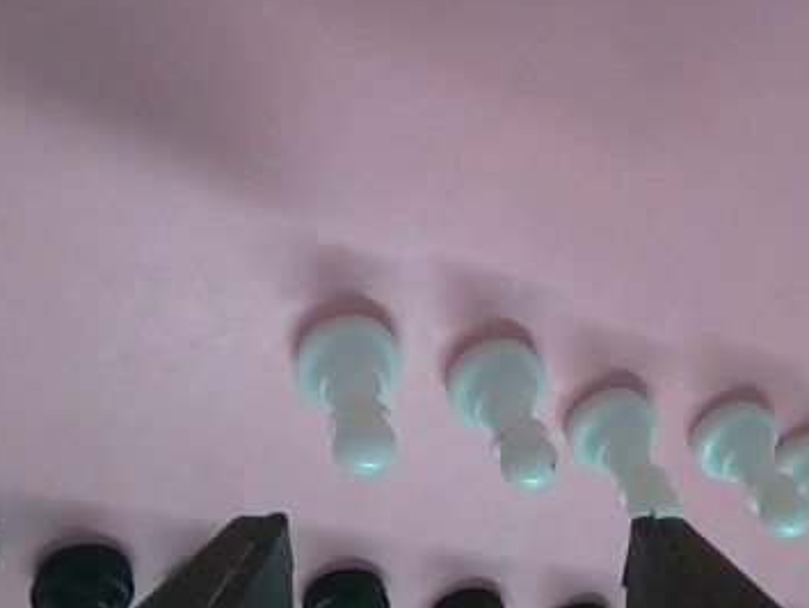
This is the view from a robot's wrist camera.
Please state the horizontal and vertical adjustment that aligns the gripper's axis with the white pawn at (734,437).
Right 48mm, then down 24mm.
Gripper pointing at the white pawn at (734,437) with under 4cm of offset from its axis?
no
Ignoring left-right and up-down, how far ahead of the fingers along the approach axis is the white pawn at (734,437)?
Approximately 56mm.
